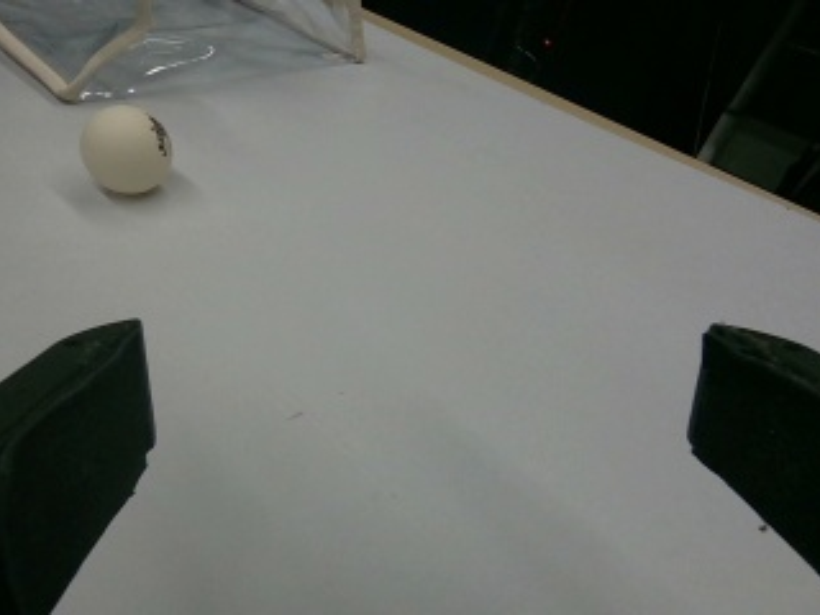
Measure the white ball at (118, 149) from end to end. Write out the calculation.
Physical size ~ 3.8 cm
Edges: (80, 149), (170, 149)
Size in pixels = 170 - 80 = 90 px
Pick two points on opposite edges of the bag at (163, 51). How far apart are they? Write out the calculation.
Physical size ~ 25.6 cm
Edges: (6, 51), (362, 51)
Size in pixels = 362 - 6 = 356 px
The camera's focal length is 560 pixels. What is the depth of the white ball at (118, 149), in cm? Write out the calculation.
Distance = focal length * physical size / size in pixels = 560 * 3.8 / 90 = 23.6 cm
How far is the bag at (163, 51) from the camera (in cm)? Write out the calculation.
Distance = focal length * physical size / size in pixels = 560 * 25.6 / 356 = 40.3 cm
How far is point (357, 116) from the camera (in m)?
0.382
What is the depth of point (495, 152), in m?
0.379
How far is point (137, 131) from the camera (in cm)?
24.5
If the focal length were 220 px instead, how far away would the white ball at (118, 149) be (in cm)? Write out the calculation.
Distance = focal length * physical size / size in pixels = 220 * 3.8 / 90 = 9.3 cm
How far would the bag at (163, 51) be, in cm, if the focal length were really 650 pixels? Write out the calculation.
Distance = focal length * physical size / size in pixels = 650 * 25.6 / 356 = 46.7 cm
